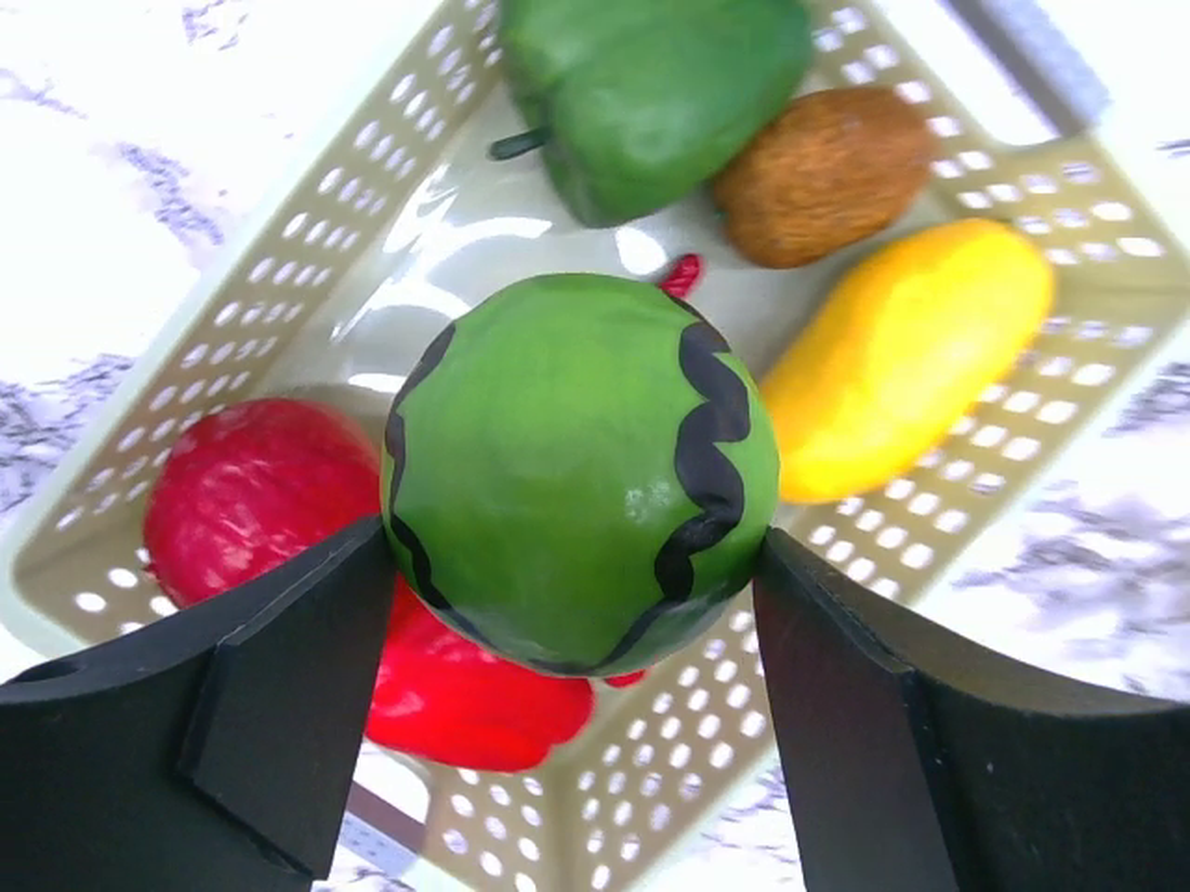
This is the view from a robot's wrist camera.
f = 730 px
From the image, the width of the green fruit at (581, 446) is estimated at 2.8 inches.
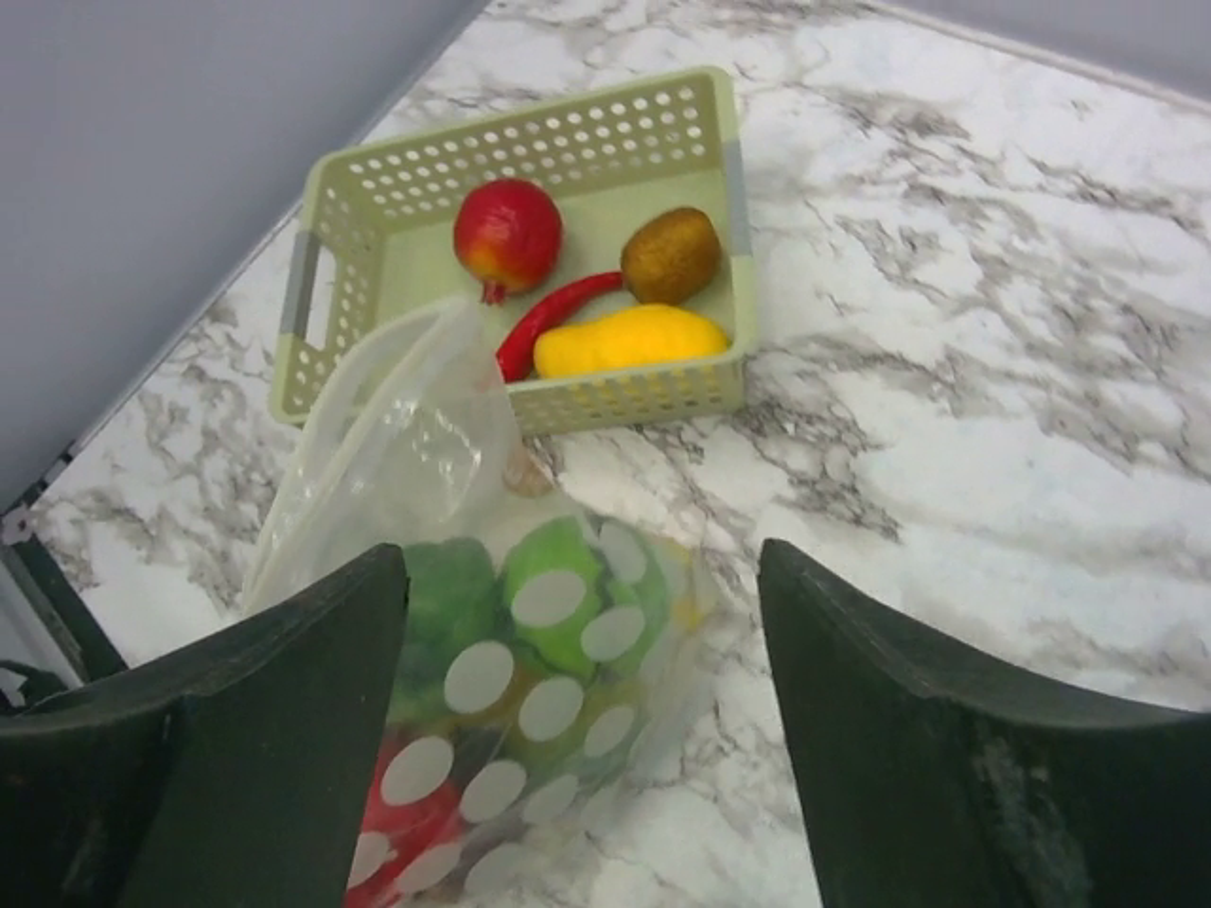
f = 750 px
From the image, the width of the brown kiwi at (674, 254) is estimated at 2.5 inches.
